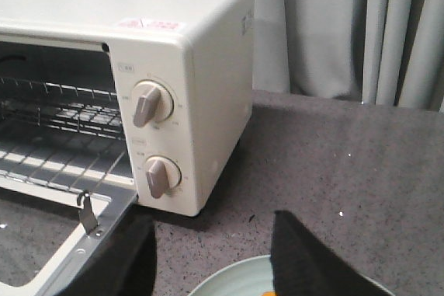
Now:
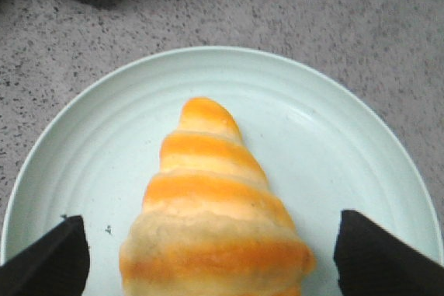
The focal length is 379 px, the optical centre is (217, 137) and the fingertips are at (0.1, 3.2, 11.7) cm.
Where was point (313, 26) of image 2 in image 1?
[350, 235]
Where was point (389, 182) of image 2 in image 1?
out of view
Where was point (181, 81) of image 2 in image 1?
[256, 280]
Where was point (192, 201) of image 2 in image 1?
out of view
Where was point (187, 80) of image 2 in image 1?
[260, 279]
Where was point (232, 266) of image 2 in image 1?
out of view
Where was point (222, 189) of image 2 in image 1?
out of view
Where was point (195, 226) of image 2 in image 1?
out of view
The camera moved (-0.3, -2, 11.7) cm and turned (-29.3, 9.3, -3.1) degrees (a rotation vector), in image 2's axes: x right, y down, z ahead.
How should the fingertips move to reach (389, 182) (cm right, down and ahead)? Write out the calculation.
Same point in image 1: out of view, so can't triangulate
Depth by eye ≈ 21.1 cm
Right of the camera = (x - centre x) * depth / focal length = (389 - 217) * 21.1 / 379 = 9.6 cm
Down from the camera = (y - centre y) * depth / focal length = (182 - 137) * 21.1 / 379 = 2.5 cm
Offset = (right, down, depth) - fingertips = (9.6, 2.5, 21.1) - (0.1, 3.2, 11.7) = (9.5, -0.7, 9.4) cm
Would the fingertips close on that exact spot? no
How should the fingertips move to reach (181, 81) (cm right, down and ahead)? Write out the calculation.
Same point in image 1: (256, 280)
Lens distortion: small
With the camera's turn undone = (256, 280) rotated by (29.3, -9.3, 3.1) degrees = (190, 79)
Parallax in x = 190 - 181 = 9 px, too small to triangulate
Depth by eye ≈ 23.0 cm
Right of the camera = (x - centre x) * depth / focal length = (181 - 217) * 23.0 / 379 = -2.2 cm
Down from the camera = (y - centre y) * depth / focal length = (81 - 137) * 23.0 / 379 = -3.4 cm
Offset = (right, down, depth) - fingertips = (-2.2, -3.4, 23.0) - (0.1, 3.2, 11.7) = (-2.3, -6.6, 11.3) cm
Would the fingertips close on that exact spot? no
